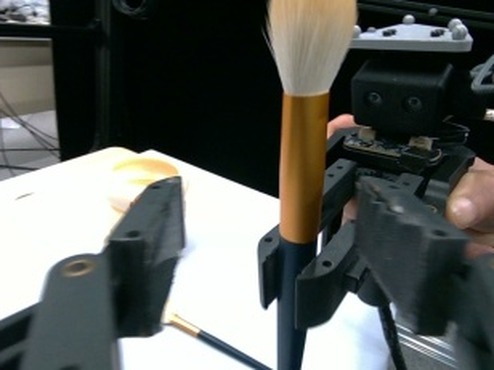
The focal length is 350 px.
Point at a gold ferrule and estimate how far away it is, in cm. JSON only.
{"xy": [303, 109], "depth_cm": 10.3}
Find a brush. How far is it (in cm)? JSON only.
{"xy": [310, 10], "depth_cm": 7.7}
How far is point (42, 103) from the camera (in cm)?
146.1
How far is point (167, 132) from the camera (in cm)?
124.9
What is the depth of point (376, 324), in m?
0.388
